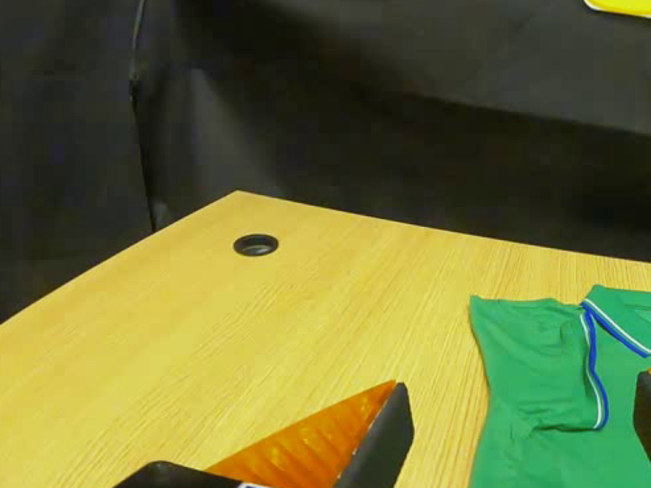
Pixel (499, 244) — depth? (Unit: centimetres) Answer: approximately 53.1 centimetres
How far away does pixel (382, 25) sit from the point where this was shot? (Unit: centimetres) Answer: approximately 48.9 centimetres
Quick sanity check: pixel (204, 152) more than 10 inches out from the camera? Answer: yep
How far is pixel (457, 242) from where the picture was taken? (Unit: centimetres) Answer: approximately 54.8 centimetres
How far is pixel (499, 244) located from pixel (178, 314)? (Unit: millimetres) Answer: approximately 412 millimetres
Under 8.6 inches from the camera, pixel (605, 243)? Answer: nope
